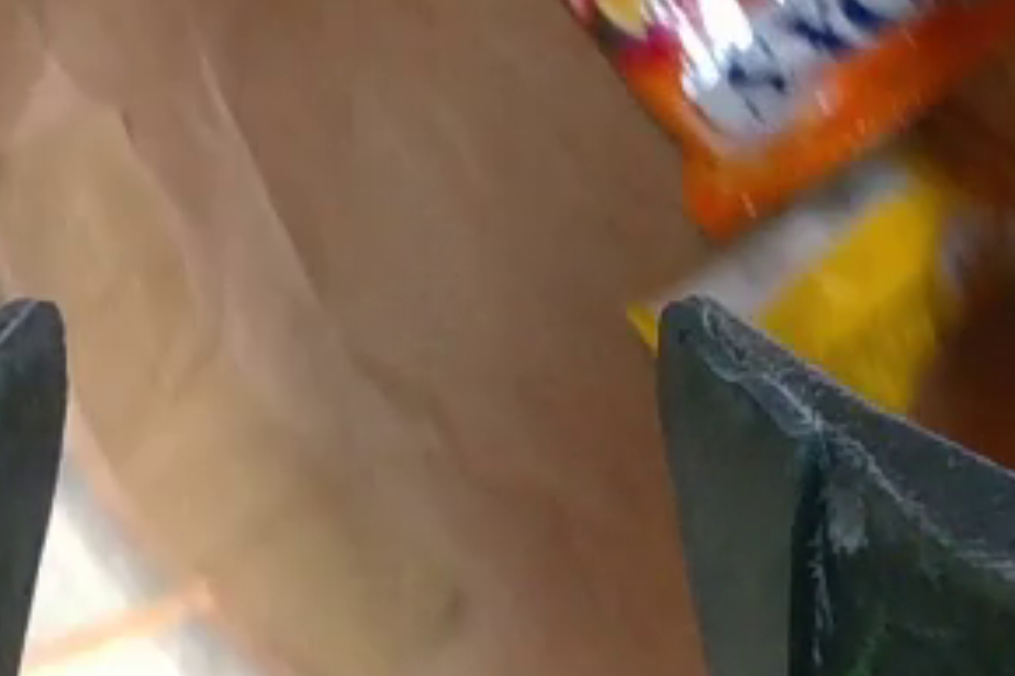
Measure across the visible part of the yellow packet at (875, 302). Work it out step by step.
True size: about 5.7 cm
Endpoints: (804, 196), (926, 376)
Size in pixels = sqrt((926 - 804)^2 + (376 - 196)^2) = 217 px
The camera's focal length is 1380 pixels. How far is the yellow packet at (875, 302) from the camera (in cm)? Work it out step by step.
Depth = focal length * true size / size in pixels = 1380 * 5.7 / 217 = 36.2 cm
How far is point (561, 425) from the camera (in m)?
0.354
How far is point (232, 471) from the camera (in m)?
0.333
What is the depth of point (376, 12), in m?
0.384
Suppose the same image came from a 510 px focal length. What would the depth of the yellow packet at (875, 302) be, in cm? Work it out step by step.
Depth = focal length * true size / size in pixels = 510 * 5.7 / 217 = 13.4 cm
